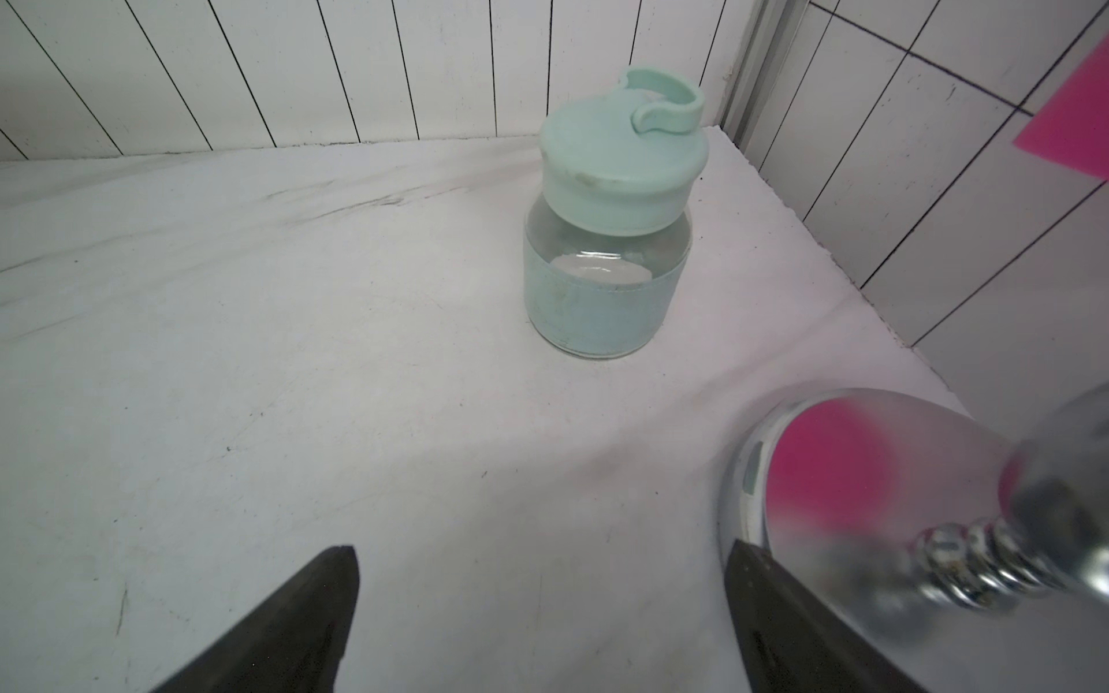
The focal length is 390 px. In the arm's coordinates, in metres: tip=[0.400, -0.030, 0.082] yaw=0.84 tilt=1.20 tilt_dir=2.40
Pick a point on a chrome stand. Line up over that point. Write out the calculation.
Chrome stand: at (869, 479)
Spot straight below the gripper: (537, 620)
Error right in the image ≈ 0.134 m
Error up in the image ≈ 0.044 m
Image right, in the arm's axes = (cos(yaw), sin(yaw)) = (cos(0.84), sin(0.84)) = (0.667, 0.745)
Image up, in the arm's axes = (-sin(yaw), cos(yaw)) = (-0.745, 0.667)
Move = error right · image right + error up · image up = 0.134 · (0.667, 0.745) + 0.044 · (-0.745, 0.667) = (0.057, 0.129) m
Target = tip + move = (0.400, -0.030) + (0.057, 0.129) = (0.457, 0.099) m
Length of the move = √(0.057² + 0.129²) = 0.141 m
Lined up before the move (within 0.02 m)? 0.141 ≥ 0.02, so no
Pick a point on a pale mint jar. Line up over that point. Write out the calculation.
Pale mint jar: at (613, 241)
Spot straight below the gripper: (537, 620)
Error right in the image ≈ 0.028 m
Error up in the image ≈ 0.115 m
Image right, in the arm's axes = (cos(yaw), sin(yaw)) = (cos(0.84), sin(0.84)) = (0.667, 0.745)
Image up, in the arm's axes = (-sin(yaw), cos(yaw)) = (-0.745, 0.667)
Move = error right · image right + error up · image up = 0.028 · (0.667, 0.745) + 0.115 · (-0.745, 0.667) = (-0.067, 0.098) m
Target = tip + move = (0.400, -0.030) + (-0.067, 0.098) = (0.333, 0.068) m
Length of the move = √((-0.067)² + 0.098²) = 0.119 m
Lined up before the move (within 0.02 m)? 0.119 ≥ 0.02, so no
